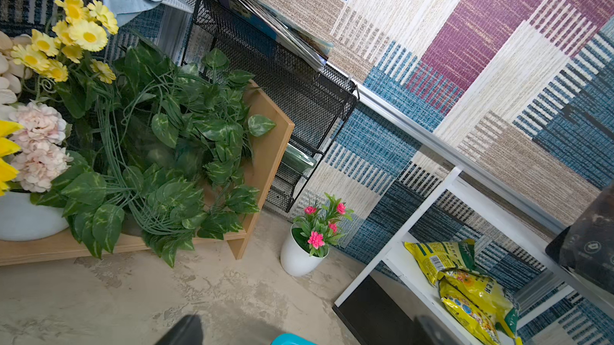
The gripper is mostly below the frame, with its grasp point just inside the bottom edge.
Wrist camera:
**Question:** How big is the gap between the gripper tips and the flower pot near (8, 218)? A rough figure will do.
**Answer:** 0.37 m

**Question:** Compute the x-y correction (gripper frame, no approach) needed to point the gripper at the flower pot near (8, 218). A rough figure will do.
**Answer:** 0.32 m to the left; 0.07 m down

